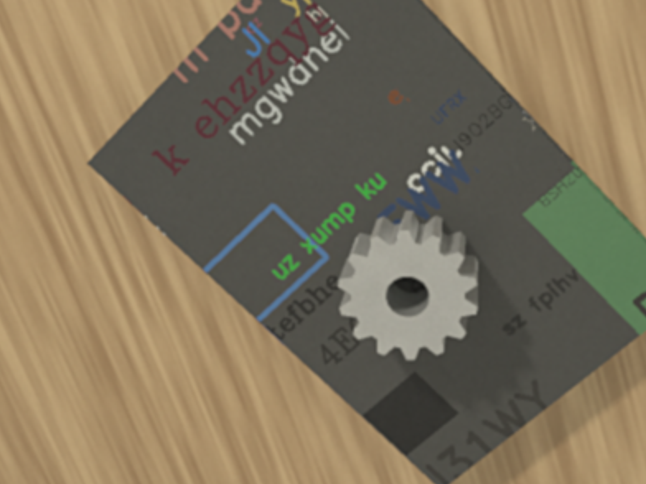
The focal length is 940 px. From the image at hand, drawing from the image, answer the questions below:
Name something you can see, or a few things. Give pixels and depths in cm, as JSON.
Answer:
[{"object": "book", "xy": [366, 140], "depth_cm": 31.9}, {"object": "gear", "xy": [401, 307], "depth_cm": 32.4}]

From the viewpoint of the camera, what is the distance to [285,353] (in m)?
0.366

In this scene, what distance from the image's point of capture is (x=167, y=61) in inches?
13.11

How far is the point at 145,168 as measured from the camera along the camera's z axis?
1.103ft

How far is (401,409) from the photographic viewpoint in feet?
1.160

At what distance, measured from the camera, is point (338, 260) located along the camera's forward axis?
33.6cm

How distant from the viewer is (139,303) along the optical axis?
369 mm

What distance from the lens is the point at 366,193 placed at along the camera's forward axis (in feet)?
1.069

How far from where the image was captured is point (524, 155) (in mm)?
312
